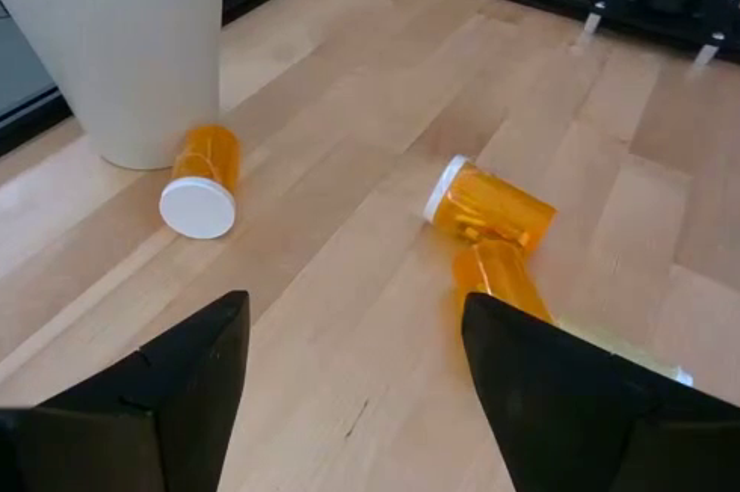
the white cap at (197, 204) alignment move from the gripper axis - left 7.9 cm and down 2.6 cm
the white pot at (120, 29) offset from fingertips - left 11.4 cm, up 7.2 cm and forward 18.8 cm
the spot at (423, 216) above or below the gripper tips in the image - above
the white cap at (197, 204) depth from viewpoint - 29.2 cm
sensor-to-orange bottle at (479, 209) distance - 29.5 cm
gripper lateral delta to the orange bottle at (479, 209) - right 9.1 cm
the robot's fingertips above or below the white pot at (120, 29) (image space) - below
